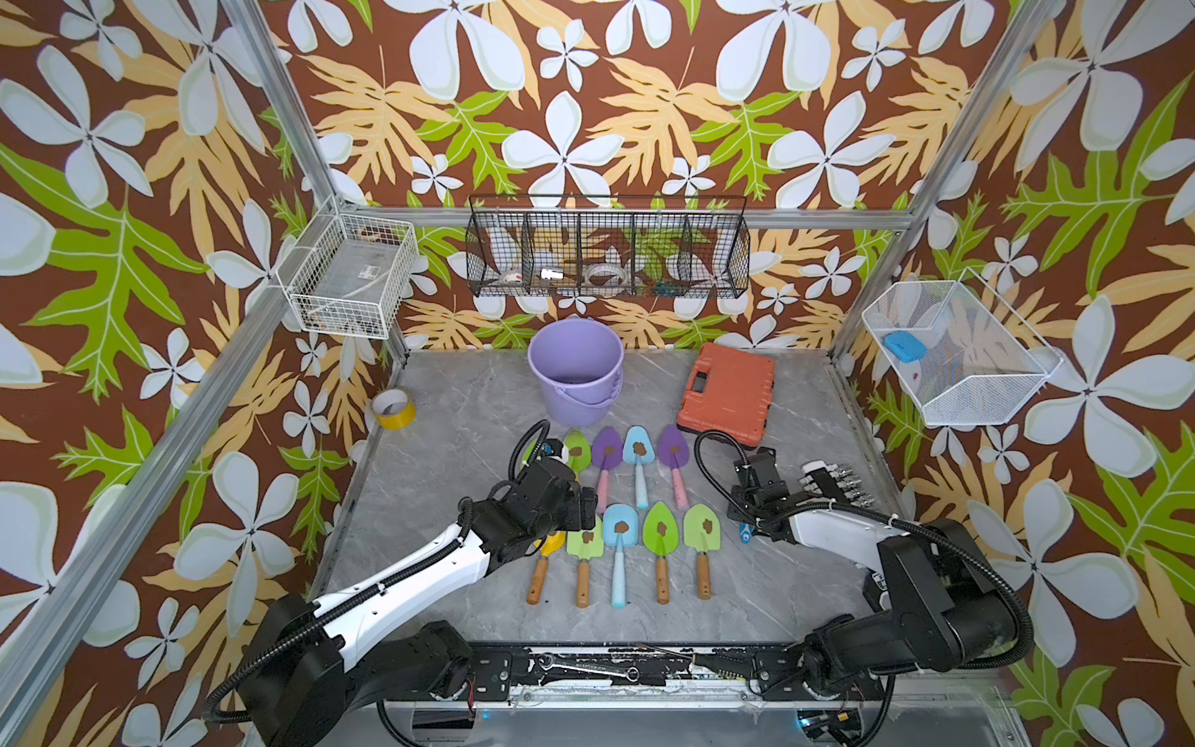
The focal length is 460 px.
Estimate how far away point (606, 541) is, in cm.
89.9
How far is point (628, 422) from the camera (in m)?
1.09
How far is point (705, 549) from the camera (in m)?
0.89
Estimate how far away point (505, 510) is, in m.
0.63
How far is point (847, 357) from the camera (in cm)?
122.9
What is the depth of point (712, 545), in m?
0.90
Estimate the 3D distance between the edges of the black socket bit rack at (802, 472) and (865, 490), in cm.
13.4
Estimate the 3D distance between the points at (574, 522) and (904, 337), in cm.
72.4
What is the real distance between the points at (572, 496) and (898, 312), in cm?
84.7
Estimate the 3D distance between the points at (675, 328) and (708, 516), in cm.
51.1
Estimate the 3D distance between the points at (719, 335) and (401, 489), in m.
0.87
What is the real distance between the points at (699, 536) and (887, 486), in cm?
46.4
